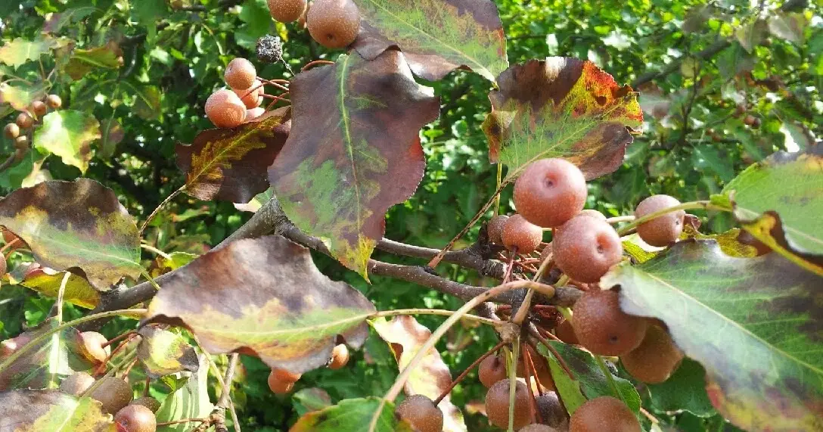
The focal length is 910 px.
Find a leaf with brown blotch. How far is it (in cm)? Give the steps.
Position in the image: (263, 304)
Edge pixels: (161, 287), (364, 321)
Size in pixels = sqrt((364 - 161)^2 + (321 - 287)^2) = 206 px
Actual size: about 5.1 cm
Depth = focal length * actual size / size in pixels = 910 * 5.1 / 206 = 22.5 cm
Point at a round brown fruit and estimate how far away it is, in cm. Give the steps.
Position in the image: (606, 324)
Edge pixels: (576, 303), (637, 346)
Size in pixels = sqrt((637 - 576)^2 + (346 - 303)^2) = 75 px
Actual size: about 1.8 cm
Depth = focal length * actual size / size in pixels = 910 * 1.8 / 75 = 21.8 cm
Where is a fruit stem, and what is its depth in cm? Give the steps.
Position in the image: (467, 371)
Edge pixels: (433, 402), (504, 340)
Size in pixels = sqrt((504 - 433)^2 + (402 - 340)^2) = 94 px
Actual size: about 2.9 cm
Depth = focal length * actual size / size in pixels = 910 * 2.9 / 94 = 28.1 cm
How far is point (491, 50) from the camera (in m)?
0.298
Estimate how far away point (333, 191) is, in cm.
26.0
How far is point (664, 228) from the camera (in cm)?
25.2
